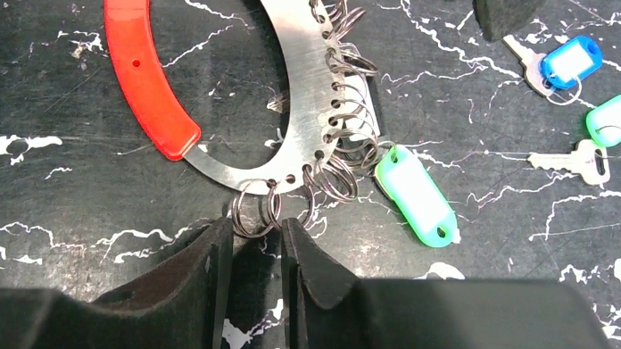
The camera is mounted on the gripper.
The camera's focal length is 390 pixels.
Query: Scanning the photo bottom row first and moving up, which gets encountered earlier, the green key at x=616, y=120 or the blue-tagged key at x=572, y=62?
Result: the green key
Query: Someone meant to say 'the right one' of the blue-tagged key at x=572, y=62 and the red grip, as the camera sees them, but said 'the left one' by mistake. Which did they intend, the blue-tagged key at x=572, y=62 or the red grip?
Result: the blue-tagged key
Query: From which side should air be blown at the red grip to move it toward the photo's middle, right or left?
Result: left
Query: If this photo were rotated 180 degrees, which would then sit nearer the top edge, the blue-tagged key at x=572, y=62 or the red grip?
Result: the red grip
